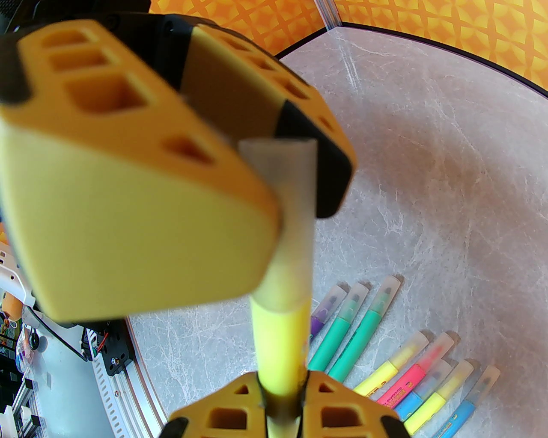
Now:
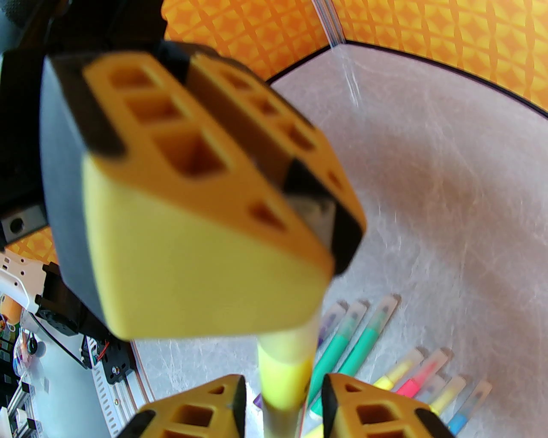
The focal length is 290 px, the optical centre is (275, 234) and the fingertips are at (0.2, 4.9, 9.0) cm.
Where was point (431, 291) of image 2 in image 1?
[435, 272]
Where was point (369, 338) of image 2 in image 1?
[371, 321]
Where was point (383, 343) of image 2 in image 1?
[386, 327]
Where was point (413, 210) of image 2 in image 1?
[414, 188]
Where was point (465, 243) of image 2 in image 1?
[469, 221]
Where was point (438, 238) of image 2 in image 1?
[441, 217]
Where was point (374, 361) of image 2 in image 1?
[377, 345]
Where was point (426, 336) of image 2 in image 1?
[431, 319]
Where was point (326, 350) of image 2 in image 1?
[327, 334]
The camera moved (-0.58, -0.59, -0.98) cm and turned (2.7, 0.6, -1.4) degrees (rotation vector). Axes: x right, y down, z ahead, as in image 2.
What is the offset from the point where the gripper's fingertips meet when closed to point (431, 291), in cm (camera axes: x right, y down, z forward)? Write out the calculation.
Same point in image 1: (435, 272)
Lens distortion: small
With the camera's turn undone = (435, 272) rotated by (-2.7, -0.6, 1.4) degrees = (431, 290)
Shift in y = 290 - 291 = -1 px, too small to triangulate
Depth: about 24.4 cm
Right of the camera: about 15.0 cm
Down from the camera: about 5.5 cm
Offset = (right, down, depth) - fingertips = (15.0, 5.5, 24.4) - (0.2, 4.9, 9.0) = (14.8, 0.6, 15.4) cm
Would the fingertips close on that exact spot? no
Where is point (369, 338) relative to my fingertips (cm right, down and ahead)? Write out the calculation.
Same point in image 1: (371, 321)
Lens distortion: small
With the camera's turn undone = (371, 321) rotated by (-2.7, -0.6, 1.4) degrees = (367, 338)
Shift in x = 367 - 369 = -2 px, too small to triangulate
Depth: about 24.1 cm
Right of the camera: about 8.5 cm
Down from the camera: about 9.4 cm
Offset = (right, down, depth) - fingertips = (8.5, 9.4, 24.1) - (0.2, 4.9, 9.0) = (8.3, 4.5, 15.1) cm
Would the fingertips close on that exact spot? no
